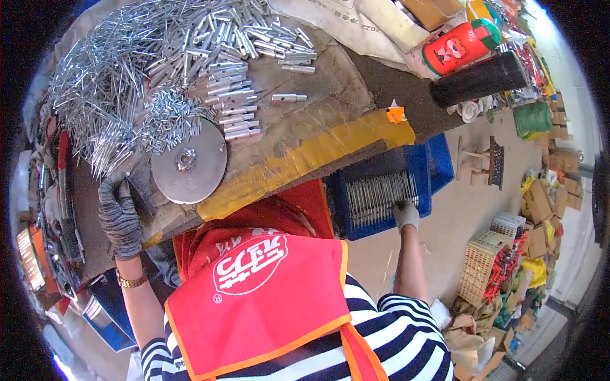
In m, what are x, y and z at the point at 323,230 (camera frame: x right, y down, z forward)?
(0.026, 0.067, 0.402)

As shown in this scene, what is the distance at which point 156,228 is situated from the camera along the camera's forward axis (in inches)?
9.11

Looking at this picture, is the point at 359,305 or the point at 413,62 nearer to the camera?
the point at 359,305

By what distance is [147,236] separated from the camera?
0.753ft

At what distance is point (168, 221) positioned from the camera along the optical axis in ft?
0.776

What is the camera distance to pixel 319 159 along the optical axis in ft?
0.906

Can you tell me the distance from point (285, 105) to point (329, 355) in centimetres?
31.2

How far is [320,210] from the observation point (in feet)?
1.372

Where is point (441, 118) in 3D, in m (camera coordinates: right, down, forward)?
(0.271, -0.167, 0.315)

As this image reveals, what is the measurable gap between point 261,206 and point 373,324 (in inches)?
11.30

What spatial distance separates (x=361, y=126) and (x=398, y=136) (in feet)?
0.242

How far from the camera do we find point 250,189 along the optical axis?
0.265 meters

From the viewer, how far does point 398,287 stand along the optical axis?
0.382 metres

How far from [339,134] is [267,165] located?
11.4 centimetres

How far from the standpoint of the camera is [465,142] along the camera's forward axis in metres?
0.961

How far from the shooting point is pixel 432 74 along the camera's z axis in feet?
0.971

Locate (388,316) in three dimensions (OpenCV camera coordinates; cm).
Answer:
(9.9, 15.2, 20.4)

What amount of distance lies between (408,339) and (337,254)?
0.145 metres

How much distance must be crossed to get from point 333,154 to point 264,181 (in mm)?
105
